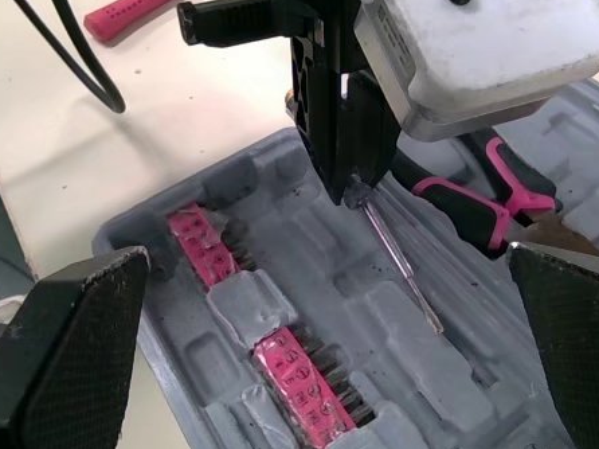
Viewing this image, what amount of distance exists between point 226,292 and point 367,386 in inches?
2.67

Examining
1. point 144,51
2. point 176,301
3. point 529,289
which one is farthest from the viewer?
point 144,51

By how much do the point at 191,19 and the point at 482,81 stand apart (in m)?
0.11

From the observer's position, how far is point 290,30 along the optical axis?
17.1 cm

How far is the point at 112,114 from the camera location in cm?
31.3

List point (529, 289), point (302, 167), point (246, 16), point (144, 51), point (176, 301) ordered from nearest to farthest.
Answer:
point (529, 289) < point (246, 16) < point (176, 301) < point (302, 167) < point (144, 51)

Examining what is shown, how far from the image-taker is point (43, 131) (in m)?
0.31

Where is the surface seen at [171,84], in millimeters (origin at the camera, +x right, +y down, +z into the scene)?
(-81, -88, 323)

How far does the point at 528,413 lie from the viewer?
0.18m

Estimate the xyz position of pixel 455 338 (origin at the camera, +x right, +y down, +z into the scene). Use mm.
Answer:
(60, 43, 200)

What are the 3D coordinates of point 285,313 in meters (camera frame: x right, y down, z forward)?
(-0.006, 0.036, 0.210)

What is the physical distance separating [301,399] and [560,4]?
0.479 ft

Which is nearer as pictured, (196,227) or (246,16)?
(246,16)

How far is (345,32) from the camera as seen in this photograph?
154 millimetres

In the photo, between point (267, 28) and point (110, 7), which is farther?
point (110, 7)

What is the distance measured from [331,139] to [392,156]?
3.2 cm

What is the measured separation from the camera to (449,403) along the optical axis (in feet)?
0.61

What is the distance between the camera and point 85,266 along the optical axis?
0.271 ft

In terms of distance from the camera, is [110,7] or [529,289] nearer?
[529,289]

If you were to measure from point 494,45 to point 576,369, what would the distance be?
6.4 cm

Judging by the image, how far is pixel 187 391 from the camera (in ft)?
0.64

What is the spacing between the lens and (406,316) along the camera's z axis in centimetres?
20.6

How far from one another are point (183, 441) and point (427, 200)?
0.14m
